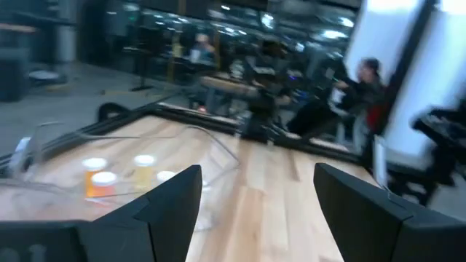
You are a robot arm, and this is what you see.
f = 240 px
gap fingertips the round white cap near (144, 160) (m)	0.331
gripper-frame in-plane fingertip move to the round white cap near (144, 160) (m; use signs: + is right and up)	-0.164, -0.123
